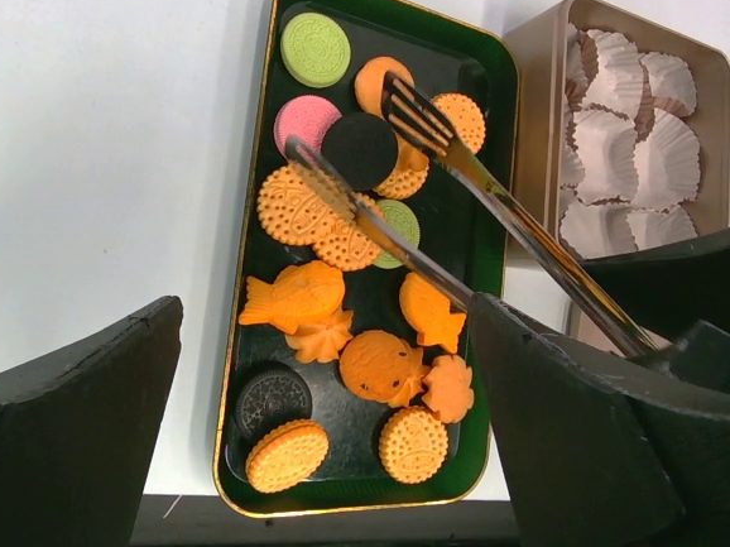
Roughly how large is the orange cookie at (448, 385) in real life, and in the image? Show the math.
Actual size ≈ 4.2 cm
Edge pixels: (448, 355), (448, 422)
Size in the image = 422 − 355 = 67 px
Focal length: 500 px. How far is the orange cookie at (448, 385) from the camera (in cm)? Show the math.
Distance from the camera = focal length × actual size ÷ size in the image = 500 × 4.2 ÷ 67 = 31.3 cm
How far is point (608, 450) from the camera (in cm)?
7.6
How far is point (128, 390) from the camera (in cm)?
11.1
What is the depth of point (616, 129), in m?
0.40
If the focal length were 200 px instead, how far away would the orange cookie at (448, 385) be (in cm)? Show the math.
Distance from the camera = focal length × actual size ÷ size in the image = 200 × 4.2 ÷ 67 = 12.5 cm
